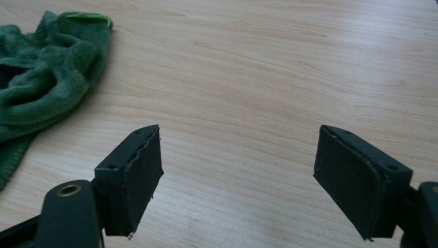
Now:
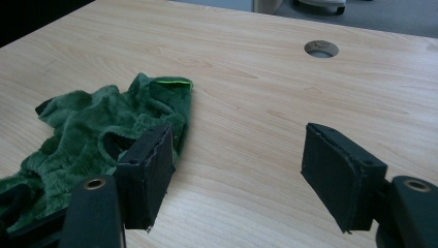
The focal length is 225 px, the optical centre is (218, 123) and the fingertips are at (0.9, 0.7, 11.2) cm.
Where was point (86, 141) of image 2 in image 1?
out of view
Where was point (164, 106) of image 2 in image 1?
[74, 39]
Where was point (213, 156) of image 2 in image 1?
[133, 86]
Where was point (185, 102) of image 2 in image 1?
[100, 35]
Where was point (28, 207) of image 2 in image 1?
out of view
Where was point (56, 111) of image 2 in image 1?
out of view
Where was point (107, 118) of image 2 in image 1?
[3, 57]
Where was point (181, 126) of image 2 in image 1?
[91, 55]
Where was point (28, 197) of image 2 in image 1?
out of view
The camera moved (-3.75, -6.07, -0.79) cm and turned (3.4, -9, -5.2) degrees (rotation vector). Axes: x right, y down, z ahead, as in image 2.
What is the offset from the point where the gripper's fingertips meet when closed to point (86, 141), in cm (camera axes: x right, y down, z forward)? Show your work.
Match in image 1: out of view, so can't triangulate
Depth ~ 23.0 cm
Right of the camera = (x - centre x) * depth / focal length = (86 - 218) * 23.0 / 225 = -13.5 cm
Down from the camera = (y - centre y) * depth / focal length = (141 - 123) * 23.0 / 225 = 1.8 cm
From the fingertips = (right, down, depth) - fingertips = (-13.5, 1.8, 23.0) - (0.9, 0.7, 11.2) = (-14.4, 1.1, 11.8) cm
Would the fingertips close on that exact spot? no
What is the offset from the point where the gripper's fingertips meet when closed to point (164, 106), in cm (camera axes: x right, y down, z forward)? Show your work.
Match in image 1: (74, 39)
Lens distortion: small
Without the rotation = (74, 39) rotated by (-3.4, 9, 5.2) degrees = (128, 50)
Parallax in y = 50 - 106 = -56 px
Pixels from centre = 50 - 123 = -73 px
Depth = (focal length * move down - pixels from centre * move ahead) / parallax = (225 * (-6.07) - (-73) * (-0.79)) / (-56) = (-1365.75 - 57.67) / (-56) = -1423.42 / (-56) = 25.4 cm
Right of the camera = (x - centre x) * depth / focal length = (164 - 218) * 25.4 / 225 = -6.1 cm
Down from the camera = (y - centre y) * depth / focal length = (106 - 123) * 25.4 / 225 = -1.9 cm
From the fingertips = (right, down, depth) - fingertips = (-6.1, -1.9, 25.4) - (0.9, 0.7, 11.2) = (-7.0, -2.6, 14.2) cm
Would the fingertips close on that exact spot? no
